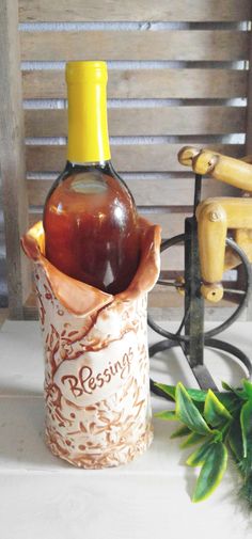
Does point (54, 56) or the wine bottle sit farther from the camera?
point (54, 56)
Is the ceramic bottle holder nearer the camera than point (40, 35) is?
yes
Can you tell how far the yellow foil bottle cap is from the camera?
about 609 mm
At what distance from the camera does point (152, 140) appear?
about 954 mm
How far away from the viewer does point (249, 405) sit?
about 669 mm
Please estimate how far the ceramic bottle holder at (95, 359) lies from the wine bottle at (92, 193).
about 129 mm
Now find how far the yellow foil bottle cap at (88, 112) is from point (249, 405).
about 264 mm
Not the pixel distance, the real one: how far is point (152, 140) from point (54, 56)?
about 147 mm
